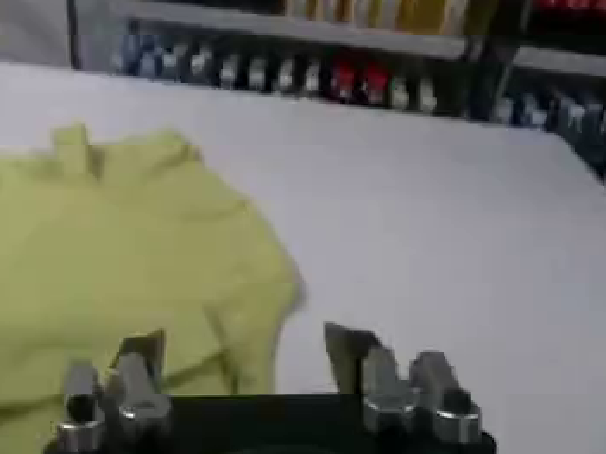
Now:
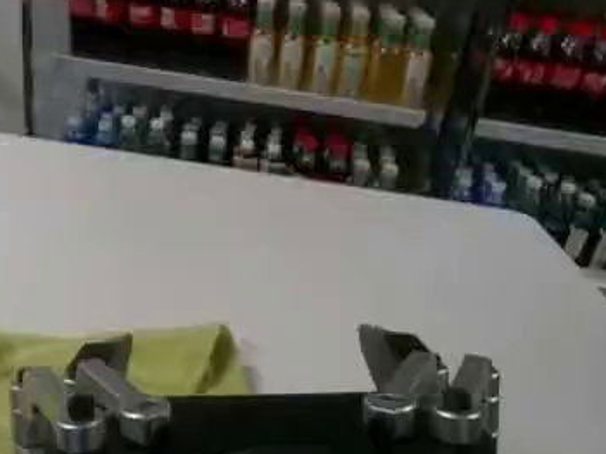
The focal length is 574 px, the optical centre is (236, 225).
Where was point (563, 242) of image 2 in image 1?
[604, 174]
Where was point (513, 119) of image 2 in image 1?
[557, 47]
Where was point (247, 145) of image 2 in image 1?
[286, 80]
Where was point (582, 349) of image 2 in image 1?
[590, 249]
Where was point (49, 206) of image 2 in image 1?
[105, 130]
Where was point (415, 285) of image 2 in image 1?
[437, 196]
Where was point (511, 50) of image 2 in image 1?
out of view
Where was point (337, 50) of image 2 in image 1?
out of view
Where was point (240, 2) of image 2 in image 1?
out of view
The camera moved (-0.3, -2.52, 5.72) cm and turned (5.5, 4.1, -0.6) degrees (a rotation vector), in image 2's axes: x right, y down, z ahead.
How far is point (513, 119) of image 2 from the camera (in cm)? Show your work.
In image 1: (557, 47)
Lens distortion: small
Without the rotation = (557, 47) rotated by (-5.5, -4.1, 0.6) degrees = (500, 114)
Shift in x = 500 - 513 = -13 px
Pixels from centre = 500 - 236 = 264 px
Depth = (focal length * move right - pixels from centre * move ahead) / shift = (574 * (-0.3) - 264 * 5.72) / (-13) = (-172.2 - 1510.08) / (-13) = -1682.28 / (-13) = 129.4 cm
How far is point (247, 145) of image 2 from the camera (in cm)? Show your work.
In image 1: (286, 80)
Lens distortion: small
Without the rotation = (286, 80) rotated by (-5.5, -4.1, 0.6) degrees = (245, 138)
Shift in y = 138 - 145 = -7 px, too small to triangulate
Depth ~ 142.1 cm
